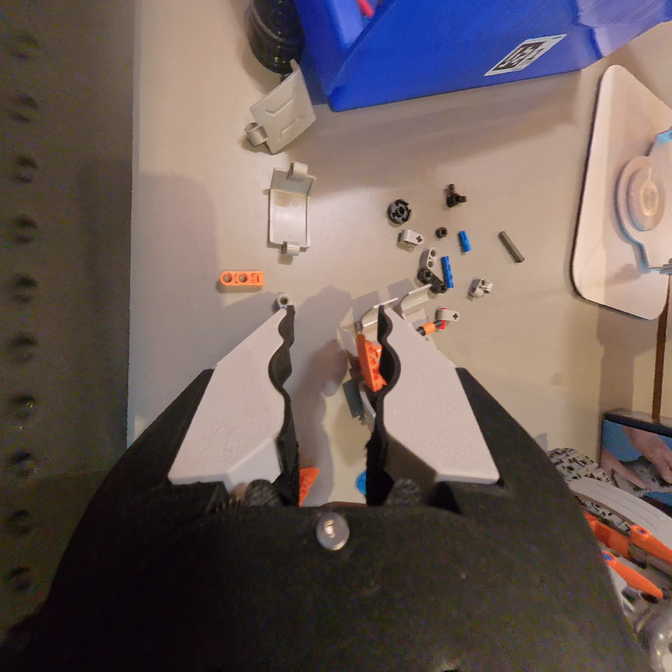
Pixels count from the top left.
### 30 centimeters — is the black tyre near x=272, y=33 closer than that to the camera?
Yes

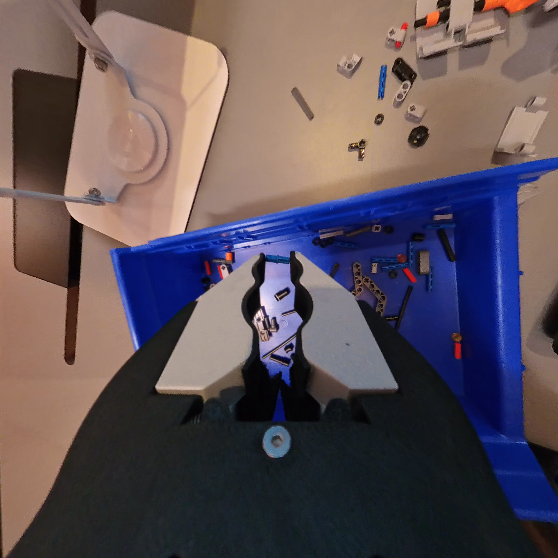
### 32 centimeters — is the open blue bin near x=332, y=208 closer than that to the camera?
Yes

